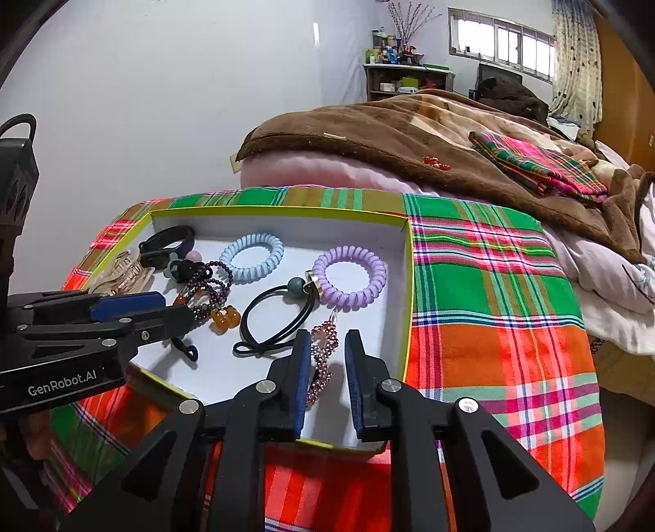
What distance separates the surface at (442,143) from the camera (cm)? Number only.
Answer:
44.4
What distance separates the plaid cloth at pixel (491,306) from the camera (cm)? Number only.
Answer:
14.9
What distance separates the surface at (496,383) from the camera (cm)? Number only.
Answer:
11.2
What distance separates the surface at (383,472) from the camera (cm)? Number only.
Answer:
9.2
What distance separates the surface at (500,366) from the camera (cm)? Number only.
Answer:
11.9
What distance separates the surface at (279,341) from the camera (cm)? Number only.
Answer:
14.7
